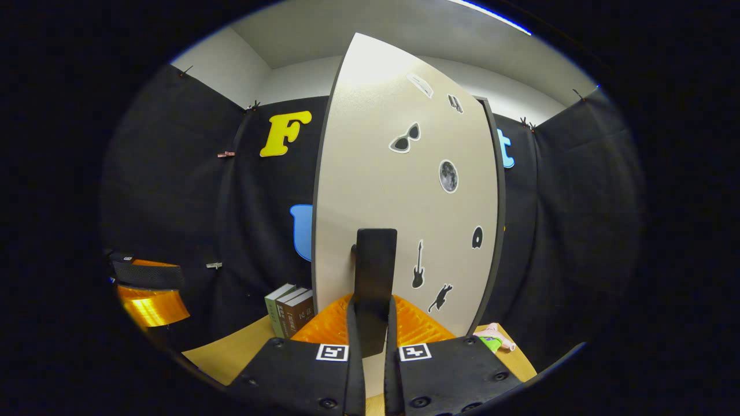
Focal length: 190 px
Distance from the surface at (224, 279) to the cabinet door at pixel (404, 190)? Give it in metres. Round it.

about 1.13 m

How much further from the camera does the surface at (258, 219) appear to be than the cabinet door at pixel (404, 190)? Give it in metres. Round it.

about 0.59 m

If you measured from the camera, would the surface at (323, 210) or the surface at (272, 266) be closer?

the surface at (323, 210)

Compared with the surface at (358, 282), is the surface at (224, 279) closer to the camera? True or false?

false

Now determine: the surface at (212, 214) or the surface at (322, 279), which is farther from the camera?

the surface at (212, 214)

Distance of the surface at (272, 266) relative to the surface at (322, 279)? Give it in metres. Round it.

about 0.80 m

